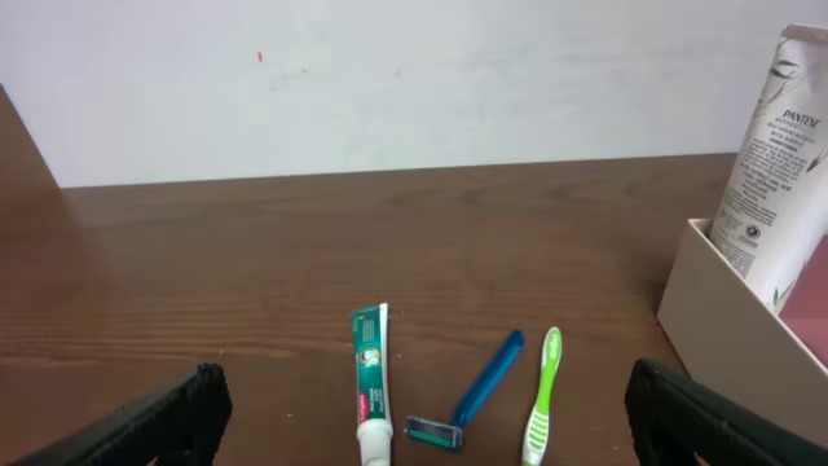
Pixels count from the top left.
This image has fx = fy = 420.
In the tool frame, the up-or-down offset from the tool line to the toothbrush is 147 millimeters down.
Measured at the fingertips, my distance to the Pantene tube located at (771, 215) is 240 millimeters.
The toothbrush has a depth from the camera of 249 millimeters.
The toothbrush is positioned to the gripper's right.
